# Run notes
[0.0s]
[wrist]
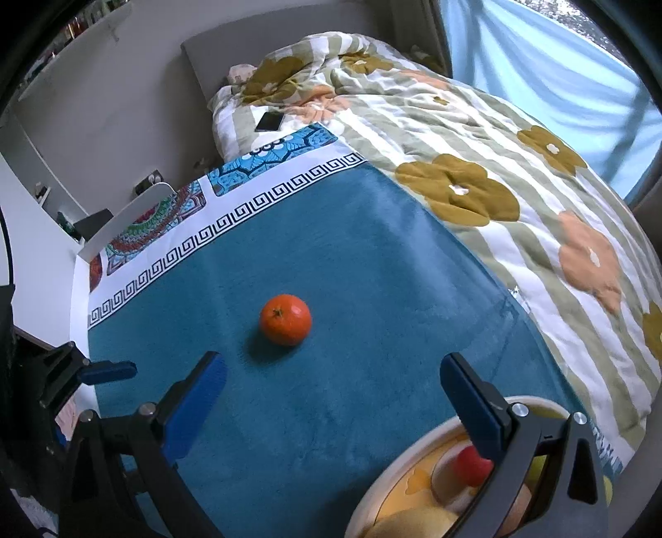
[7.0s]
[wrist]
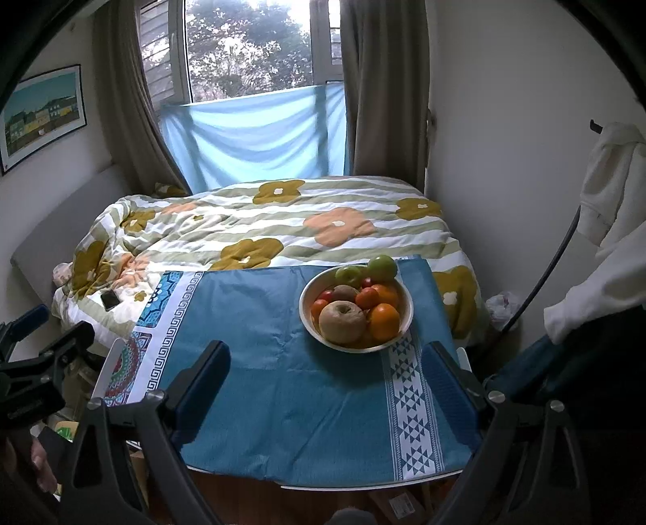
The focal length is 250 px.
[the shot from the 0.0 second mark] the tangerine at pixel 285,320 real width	1.5 in
